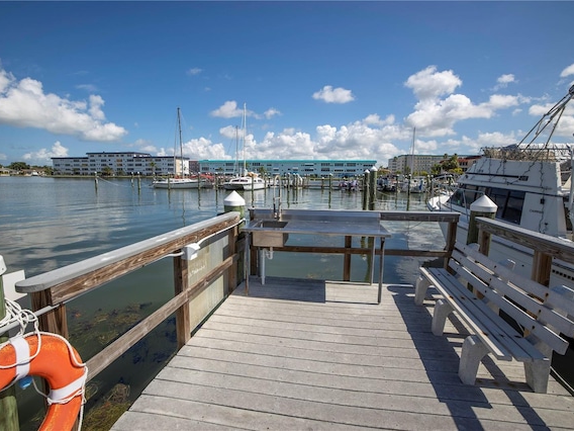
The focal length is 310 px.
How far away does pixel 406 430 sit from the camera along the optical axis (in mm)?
2062

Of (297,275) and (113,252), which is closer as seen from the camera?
(113,252)

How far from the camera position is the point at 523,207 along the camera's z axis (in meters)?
8.26

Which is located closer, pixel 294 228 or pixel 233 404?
pixel 233 404

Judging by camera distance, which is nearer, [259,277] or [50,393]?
[50,393]

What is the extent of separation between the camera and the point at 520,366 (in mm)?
2799

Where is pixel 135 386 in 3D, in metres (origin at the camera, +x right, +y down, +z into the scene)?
(-2.02, 2.29, 4.08)

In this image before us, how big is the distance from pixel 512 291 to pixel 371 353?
4.33ft

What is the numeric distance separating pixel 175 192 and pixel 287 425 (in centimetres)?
4741

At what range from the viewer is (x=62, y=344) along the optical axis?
1.54m

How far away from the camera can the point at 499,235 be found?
3.56 m

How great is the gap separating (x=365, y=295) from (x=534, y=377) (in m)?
2.09

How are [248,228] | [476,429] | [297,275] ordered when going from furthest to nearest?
[297,275] → [248,228] → [476,429]

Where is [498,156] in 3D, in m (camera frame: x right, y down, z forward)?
(6.72, -1.87, 10.02)

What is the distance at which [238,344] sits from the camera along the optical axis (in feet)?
10.0

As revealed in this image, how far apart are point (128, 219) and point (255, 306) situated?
18.0 metres

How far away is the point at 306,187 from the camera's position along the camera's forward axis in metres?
65.5

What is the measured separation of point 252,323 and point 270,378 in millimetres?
988

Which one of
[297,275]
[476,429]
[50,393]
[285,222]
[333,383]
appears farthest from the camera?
[297,275]

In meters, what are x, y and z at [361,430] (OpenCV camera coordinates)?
(0.49, 1.42, 2.06)

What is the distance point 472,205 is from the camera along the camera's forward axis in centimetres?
423

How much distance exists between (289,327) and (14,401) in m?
2.46

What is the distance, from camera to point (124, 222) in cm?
1793
